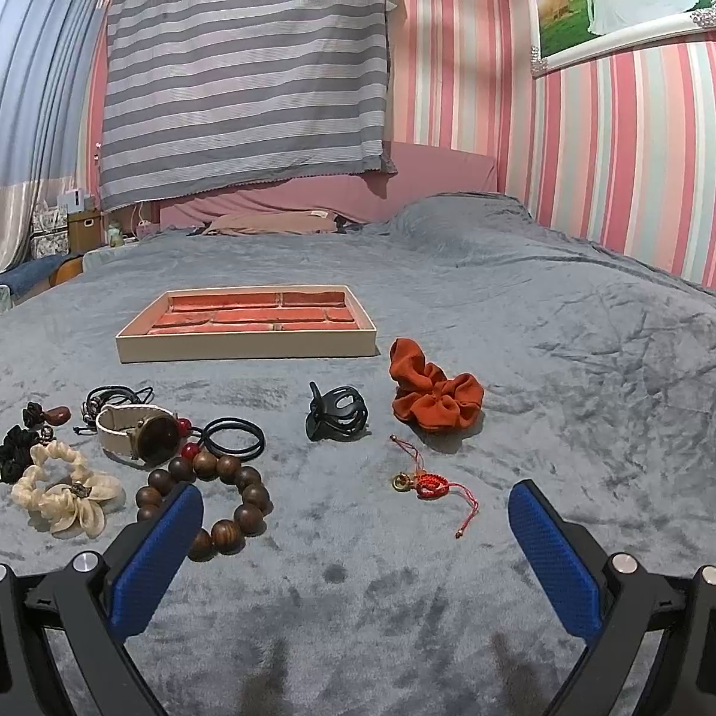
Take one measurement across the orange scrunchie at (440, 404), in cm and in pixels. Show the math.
True size ≈ 8.8 cm
Edges: (390, 371), (475, 420)
Size in the image = √((475 − 390)² + (420 − 371)²) = 98 px
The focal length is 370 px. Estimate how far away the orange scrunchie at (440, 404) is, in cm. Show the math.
Distance from the camera = focal length × true size ÷ size in the image = 370 × 8.8 ÷ 98 = 33.2 cm
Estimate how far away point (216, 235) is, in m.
1.57
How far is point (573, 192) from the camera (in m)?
1.24
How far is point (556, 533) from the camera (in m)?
0.08
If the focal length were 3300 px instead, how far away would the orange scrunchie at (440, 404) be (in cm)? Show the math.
Distance from the camera = focal length × true size ÷ size in the image = 3300 × 8.8 ÷ 98 = 296.3 cm
